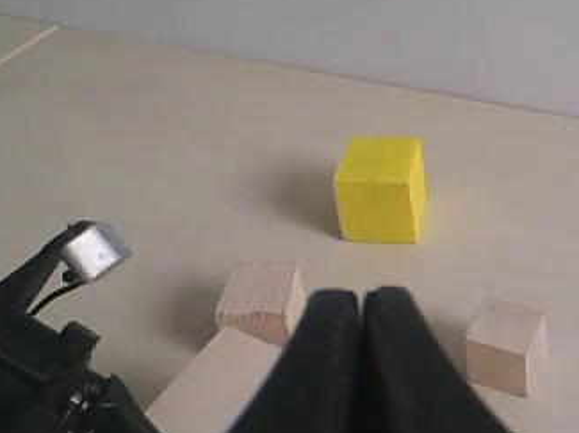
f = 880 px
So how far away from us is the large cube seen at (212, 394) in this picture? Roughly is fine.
0.50 metres.
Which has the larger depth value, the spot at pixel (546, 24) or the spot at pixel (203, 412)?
The spot at pixel (546, 24).
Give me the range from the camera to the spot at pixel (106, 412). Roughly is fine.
0.44 metres.
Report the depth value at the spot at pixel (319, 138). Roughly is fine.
0.82 metres.
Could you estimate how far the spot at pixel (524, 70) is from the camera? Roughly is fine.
0.76 metres.
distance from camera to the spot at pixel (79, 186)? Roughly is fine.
0.83 metres.
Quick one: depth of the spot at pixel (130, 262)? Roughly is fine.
0.73 metres.
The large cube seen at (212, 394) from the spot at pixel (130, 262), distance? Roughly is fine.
0.25 metres.
